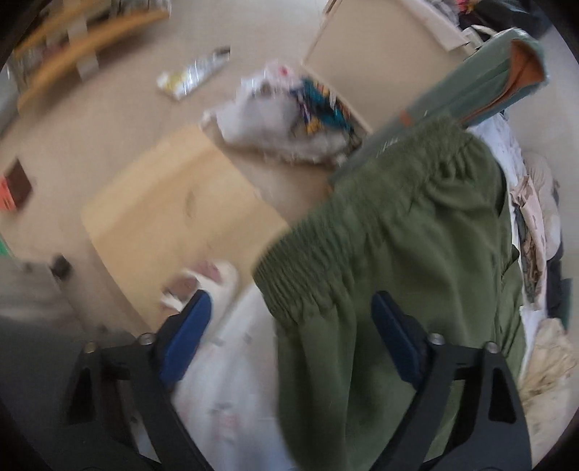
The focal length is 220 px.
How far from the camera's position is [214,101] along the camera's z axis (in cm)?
62.7

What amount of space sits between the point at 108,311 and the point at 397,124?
820mm

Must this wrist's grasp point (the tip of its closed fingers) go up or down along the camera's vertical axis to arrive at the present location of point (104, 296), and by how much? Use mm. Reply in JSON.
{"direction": "down", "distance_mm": 138}

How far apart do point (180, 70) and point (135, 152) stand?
39.3 cm

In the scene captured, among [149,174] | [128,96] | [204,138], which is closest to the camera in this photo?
[149,174]

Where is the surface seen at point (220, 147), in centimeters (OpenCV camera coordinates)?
(-20.6, -25.3, 60.5)

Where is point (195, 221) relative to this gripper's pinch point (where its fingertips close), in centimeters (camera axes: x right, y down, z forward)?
(-19.6, -5.8, 30.4)

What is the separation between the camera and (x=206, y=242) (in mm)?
436

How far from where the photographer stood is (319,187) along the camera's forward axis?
0.69 metres

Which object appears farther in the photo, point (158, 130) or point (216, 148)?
point (158, 130)

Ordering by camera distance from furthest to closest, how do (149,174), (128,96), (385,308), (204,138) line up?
(128,96) → (204,138) → (149,174) → (385,308)

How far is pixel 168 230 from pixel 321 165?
50.6 cm

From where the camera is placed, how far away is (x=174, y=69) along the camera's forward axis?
1.977 feet

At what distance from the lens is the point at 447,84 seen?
8.90 inches

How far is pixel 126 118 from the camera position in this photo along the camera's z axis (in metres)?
0.52

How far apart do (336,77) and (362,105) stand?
0.12 meters

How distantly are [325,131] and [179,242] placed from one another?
519mm

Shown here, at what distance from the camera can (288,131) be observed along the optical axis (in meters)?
0.59

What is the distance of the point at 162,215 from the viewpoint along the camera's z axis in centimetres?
41.1

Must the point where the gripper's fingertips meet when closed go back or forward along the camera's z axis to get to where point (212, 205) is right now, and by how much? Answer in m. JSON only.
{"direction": "forward", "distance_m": 0.321}

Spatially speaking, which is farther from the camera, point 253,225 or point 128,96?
point 128,96

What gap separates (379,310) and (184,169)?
48.0cm

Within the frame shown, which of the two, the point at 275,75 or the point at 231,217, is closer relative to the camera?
the point at 231,217

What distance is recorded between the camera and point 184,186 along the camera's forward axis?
43.7 cm

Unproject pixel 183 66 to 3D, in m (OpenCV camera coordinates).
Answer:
(-0.418, -0.647, 0.615)

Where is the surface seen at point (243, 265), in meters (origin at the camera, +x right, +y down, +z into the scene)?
(-0.098, 0.068, 0.456)

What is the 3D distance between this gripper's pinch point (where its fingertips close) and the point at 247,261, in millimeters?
343
